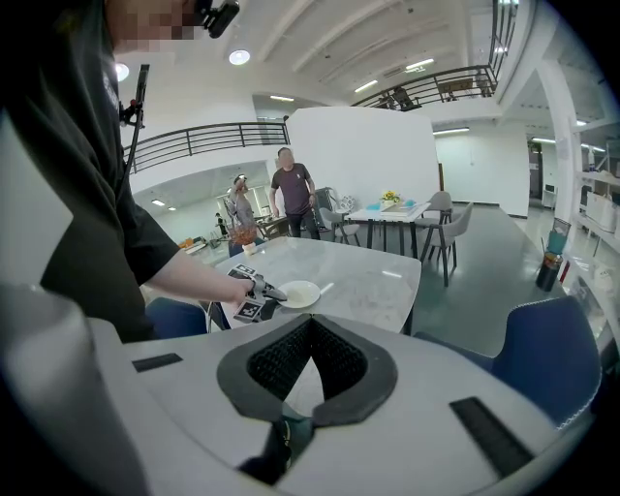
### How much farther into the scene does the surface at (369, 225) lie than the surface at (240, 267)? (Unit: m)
About 1.11 m.

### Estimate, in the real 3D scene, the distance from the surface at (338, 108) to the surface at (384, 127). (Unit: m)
About 1.32 m.

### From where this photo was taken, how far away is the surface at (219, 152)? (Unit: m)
About 3.16 m.

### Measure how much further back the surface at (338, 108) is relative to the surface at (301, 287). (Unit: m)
About 2.24 m.

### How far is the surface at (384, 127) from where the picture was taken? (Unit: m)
About 2.30 m.

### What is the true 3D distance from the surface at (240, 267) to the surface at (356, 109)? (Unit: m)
About 3.90 m.

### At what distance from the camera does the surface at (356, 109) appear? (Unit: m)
About 2.51 m.

